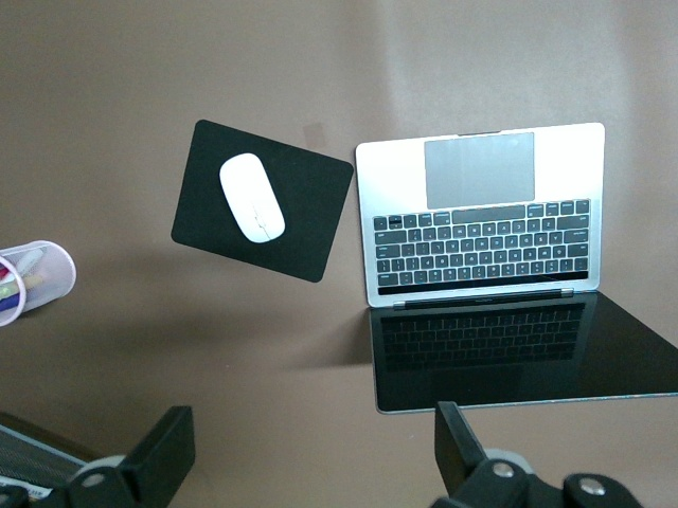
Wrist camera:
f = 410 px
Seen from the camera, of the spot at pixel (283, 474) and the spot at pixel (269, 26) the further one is the spot at pixel (283, 474).
